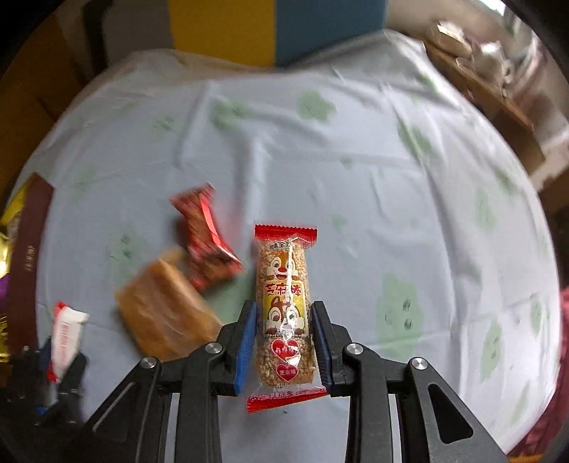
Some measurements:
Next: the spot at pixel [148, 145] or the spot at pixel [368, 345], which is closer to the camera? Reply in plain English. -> Of the spot at pixel [148, 145] and the spot at pixel [368, 345], the one in front from the camera's view is the spot at pixel [368, 345].
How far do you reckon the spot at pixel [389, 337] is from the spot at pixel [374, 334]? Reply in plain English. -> The spot at pixel [389, 337] and the spot at pixel [374, 334] sit about 12 mm from each other.
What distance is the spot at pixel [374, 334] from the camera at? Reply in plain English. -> The range from the camera to the spot at pixel [374, 334] is 133 mm.
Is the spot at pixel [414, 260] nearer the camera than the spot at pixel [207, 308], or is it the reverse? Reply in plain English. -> Of the spot at pixel [414, 260] and the spot at pixel [207, 308], the camera is closer to the spot at pixel [207, 308].
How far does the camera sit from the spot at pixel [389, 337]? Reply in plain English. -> Seen from the camera, the spot at pixel [389, 337] lies at a depth of 131 mm.
